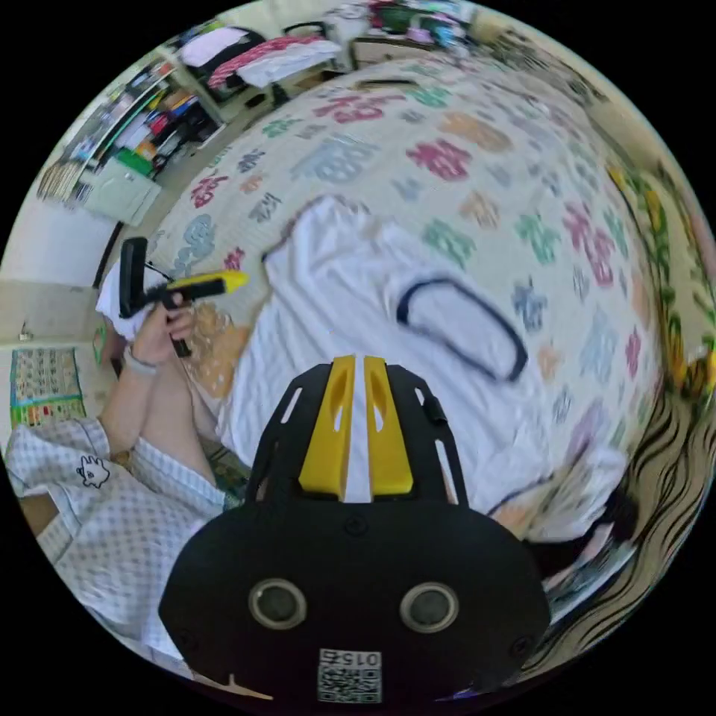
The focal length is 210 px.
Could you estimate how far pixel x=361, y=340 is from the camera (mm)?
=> approx. 312 millimeters
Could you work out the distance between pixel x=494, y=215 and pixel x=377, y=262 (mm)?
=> approx. 240 millimeters
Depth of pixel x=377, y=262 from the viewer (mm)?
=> approx. 304 millimeters
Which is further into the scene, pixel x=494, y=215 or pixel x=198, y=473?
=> pixel x=198, y=473
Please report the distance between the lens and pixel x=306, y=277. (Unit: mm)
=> approx. 319 millimeters
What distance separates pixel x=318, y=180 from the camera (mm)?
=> approx. 309 millimeters
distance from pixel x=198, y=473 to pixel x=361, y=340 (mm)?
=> approx. 443 millimeters
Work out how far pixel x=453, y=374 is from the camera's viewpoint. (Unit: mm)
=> approx. 295 millimeters
